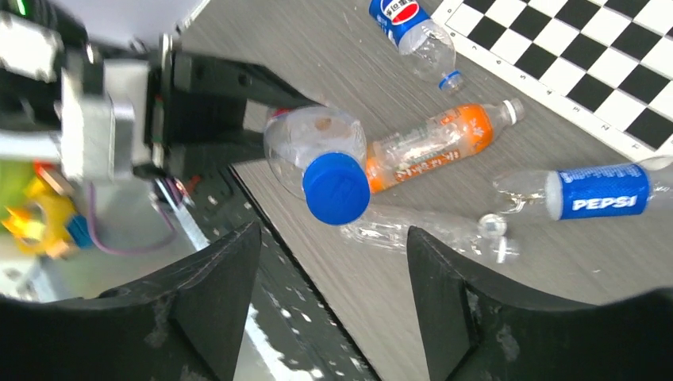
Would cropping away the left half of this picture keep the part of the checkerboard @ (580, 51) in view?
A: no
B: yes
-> B
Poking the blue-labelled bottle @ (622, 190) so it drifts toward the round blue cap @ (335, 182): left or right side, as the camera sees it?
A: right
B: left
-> A
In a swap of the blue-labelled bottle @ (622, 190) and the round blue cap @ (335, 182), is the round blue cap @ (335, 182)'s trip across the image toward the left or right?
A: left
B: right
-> B
